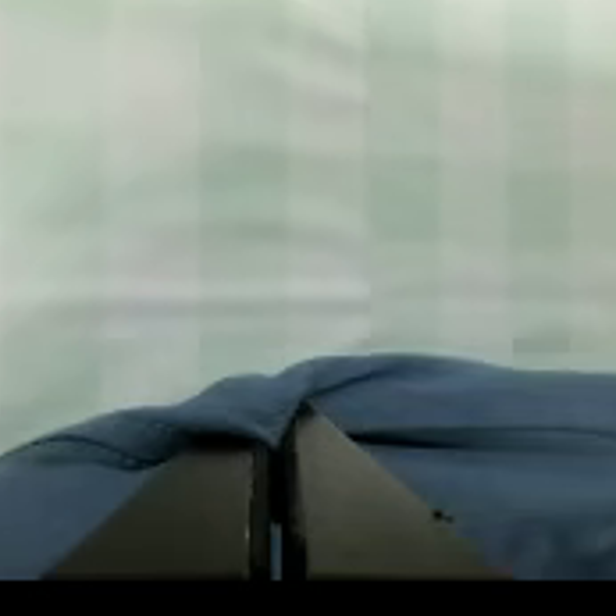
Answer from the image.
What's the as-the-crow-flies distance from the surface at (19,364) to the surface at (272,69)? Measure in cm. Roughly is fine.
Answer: Just about 16 cm.
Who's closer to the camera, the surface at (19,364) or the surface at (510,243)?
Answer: The surface at (19,364).
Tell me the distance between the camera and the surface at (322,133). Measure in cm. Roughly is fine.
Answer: It's roughly 37 cm from the lens.
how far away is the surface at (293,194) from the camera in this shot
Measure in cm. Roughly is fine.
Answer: The surface at (293,194) sits about 37 cm away.
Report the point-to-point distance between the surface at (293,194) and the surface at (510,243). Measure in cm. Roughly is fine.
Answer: It's about 12 cm.
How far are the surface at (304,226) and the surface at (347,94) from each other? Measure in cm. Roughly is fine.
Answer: They're about 6 cm apart.
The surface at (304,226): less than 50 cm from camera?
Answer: Yes
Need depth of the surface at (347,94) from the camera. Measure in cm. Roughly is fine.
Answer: Around 38 cm.
